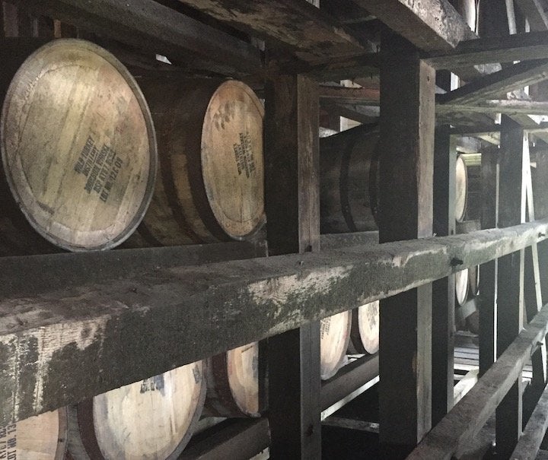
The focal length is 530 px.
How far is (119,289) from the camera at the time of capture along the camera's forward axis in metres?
0.88

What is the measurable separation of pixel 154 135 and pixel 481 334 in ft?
14.6

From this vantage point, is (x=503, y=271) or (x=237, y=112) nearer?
(x=237, y=112)

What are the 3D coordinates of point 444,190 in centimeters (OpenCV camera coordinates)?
(147, -34, 463)

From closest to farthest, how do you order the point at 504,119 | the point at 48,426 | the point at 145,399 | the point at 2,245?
the point at 2,245 → the point at 48,426 → the point at 145,399 → the point at 504,119

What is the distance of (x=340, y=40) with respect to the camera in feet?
6.98

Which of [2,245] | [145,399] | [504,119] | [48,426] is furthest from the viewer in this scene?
[504,119]

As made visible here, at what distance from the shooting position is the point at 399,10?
71.9 inches

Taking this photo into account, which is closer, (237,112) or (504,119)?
(237,112)

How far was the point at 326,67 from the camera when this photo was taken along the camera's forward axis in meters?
2.41

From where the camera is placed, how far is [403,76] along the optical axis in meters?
2.27

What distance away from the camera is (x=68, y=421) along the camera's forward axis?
1879 mm

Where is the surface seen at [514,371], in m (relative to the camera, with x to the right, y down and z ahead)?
(1.63, 0.96, 3.64)

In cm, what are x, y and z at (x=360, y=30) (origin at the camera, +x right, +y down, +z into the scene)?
(39, -90, 241)

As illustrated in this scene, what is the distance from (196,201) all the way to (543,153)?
5.08 metres

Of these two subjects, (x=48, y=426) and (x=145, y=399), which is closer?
(x=48, y=426)

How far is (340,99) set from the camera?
11.5ft

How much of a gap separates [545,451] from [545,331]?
1.03 m

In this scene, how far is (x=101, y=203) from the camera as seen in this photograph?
5.77 ft

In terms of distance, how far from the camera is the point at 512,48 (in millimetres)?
2100

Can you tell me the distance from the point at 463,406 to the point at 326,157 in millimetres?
1726

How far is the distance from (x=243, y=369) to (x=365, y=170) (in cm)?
143

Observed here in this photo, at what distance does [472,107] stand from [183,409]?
242 centimetres
